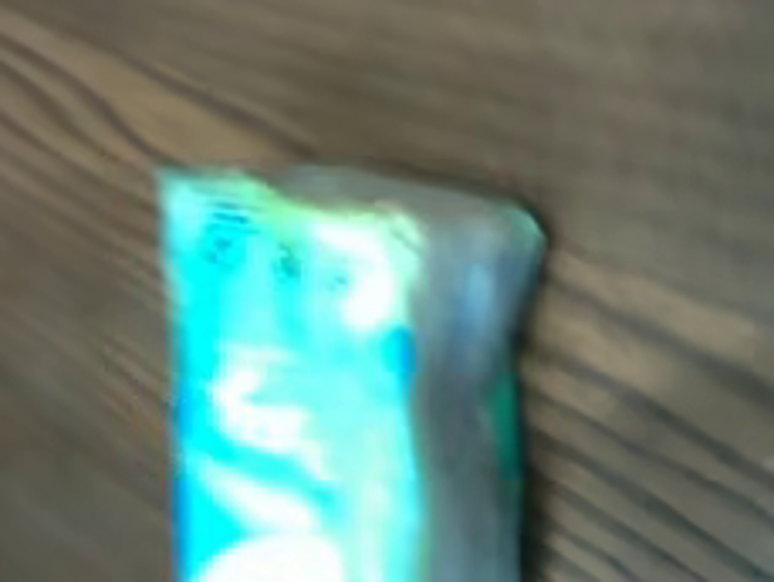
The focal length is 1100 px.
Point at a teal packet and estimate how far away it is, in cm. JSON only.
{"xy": [353, 275], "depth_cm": 13.4}
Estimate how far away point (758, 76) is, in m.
0.132
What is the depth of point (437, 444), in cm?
13.9
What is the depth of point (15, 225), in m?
0.220
